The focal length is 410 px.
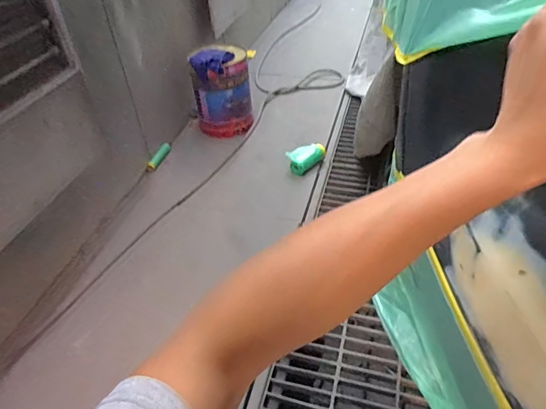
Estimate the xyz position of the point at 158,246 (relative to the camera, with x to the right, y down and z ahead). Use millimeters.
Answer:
(-409, 149, 1451)

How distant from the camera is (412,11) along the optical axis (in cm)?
73.7

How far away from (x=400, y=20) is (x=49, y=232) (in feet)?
3.383

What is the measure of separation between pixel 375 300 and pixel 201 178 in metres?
0.951

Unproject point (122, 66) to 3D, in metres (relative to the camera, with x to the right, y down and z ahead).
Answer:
(-0.515, -0.472, 1.390)

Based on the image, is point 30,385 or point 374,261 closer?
point 374,261

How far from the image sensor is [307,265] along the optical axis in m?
0.286

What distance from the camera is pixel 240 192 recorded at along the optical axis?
5.553ft

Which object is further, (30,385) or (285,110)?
(285,110)

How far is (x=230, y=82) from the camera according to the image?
1681mm

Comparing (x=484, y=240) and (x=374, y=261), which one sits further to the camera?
(x=484, y=240)

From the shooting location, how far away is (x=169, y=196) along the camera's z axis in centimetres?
158.2

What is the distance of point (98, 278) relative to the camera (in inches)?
49.61

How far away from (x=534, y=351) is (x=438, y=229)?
203 millimetres

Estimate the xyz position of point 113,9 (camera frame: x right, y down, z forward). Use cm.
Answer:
(-49.4, -60.6, 126.2)

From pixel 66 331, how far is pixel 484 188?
124.5 centimetres

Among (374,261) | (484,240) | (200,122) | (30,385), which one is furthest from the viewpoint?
(200,122)

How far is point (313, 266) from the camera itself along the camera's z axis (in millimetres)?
285

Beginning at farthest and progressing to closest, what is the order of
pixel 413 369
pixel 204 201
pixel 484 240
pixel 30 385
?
pixel 204 201
pixel 30 385
pixel 413 369
pixel 484 240

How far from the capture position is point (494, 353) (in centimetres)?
44.1

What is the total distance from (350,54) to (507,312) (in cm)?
253.2

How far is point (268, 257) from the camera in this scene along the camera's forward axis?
29.7 cm

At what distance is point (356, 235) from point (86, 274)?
115.8cm
